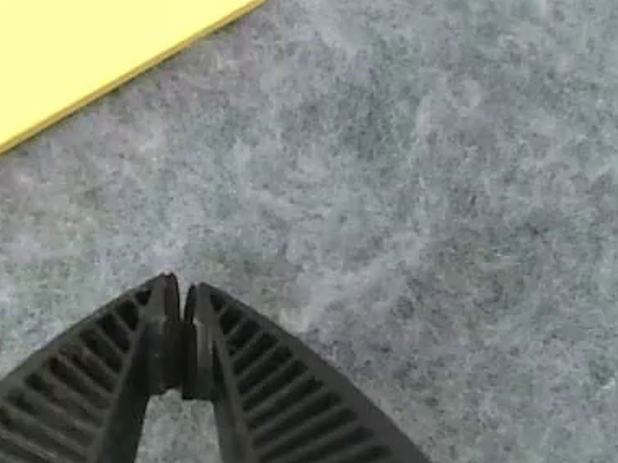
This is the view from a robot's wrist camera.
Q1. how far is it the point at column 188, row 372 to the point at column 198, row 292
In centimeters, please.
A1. Around 1.3 cm, point to point.

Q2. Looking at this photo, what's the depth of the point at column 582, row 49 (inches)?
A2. It's about 6.7 in away.

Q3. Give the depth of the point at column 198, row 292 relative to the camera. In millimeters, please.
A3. Depth: 125 mm.

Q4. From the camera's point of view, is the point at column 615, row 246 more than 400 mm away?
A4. No.

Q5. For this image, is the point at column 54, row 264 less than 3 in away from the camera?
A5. No.

